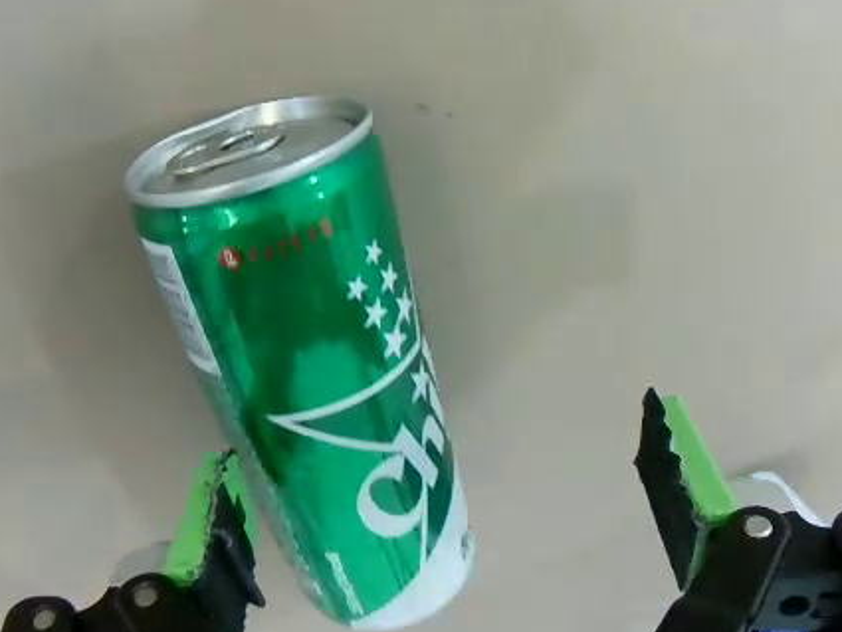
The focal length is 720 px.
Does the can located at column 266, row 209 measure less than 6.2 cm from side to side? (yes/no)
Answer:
Yes
